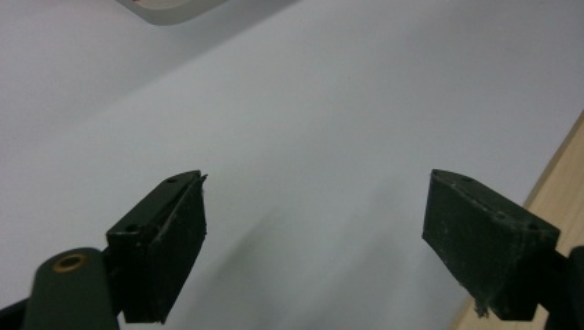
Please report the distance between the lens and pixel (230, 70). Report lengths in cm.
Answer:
about 18.5 cm
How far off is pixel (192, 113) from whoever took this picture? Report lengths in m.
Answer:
about 0.165 m
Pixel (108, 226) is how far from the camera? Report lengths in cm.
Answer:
about 12.7 cm
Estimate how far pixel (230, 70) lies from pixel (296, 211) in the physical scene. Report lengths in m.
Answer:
about 0.105 m
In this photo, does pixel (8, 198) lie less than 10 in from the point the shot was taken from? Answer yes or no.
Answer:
yes
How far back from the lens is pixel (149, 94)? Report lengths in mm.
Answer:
about 176 mm
